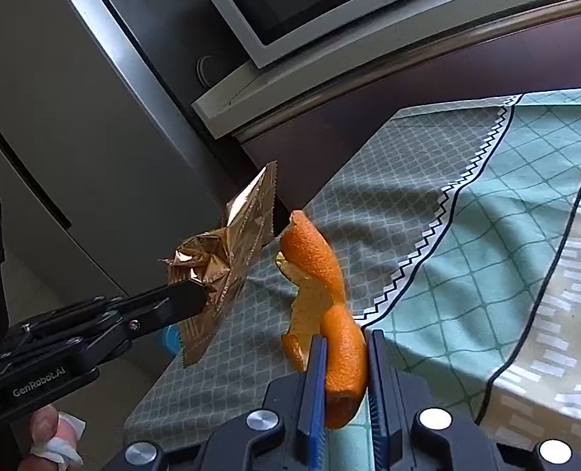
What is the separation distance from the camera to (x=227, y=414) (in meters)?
0.235

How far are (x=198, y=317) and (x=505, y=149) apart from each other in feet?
0.824

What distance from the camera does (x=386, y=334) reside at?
0.202m

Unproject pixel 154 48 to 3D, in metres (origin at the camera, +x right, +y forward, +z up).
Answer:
(-0.272, 0.667, 0.360)

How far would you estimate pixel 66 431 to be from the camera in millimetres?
176

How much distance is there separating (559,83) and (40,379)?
26.44 inches

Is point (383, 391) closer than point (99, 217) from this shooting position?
Yes

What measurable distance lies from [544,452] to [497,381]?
9.5 cm

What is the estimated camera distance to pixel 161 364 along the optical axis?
1.354 meters

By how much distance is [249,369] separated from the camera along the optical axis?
10.11 inches

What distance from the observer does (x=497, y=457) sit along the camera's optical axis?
0.061 metres

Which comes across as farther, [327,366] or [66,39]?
[66,39]

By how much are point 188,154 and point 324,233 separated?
1.461 ft

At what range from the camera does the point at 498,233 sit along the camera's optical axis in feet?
0.689

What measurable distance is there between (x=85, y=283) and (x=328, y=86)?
956 millimetres

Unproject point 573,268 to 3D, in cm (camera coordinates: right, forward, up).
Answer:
(14.5, 16.3, -1.6)

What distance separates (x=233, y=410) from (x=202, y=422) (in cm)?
2.7

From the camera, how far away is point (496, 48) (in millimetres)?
469

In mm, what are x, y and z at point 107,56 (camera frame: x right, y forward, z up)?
(-324, 574, 306)

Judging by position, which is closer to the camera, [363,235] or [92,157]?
[363,235]

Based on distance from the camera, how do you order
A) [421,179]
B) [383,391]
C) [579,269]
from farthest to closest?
[421,179] > [579,269] > [383,391]

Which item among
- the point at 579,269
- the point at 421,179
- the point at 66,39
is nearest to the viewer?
the point at 579,269

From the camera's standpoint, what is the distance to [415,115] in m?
0.399
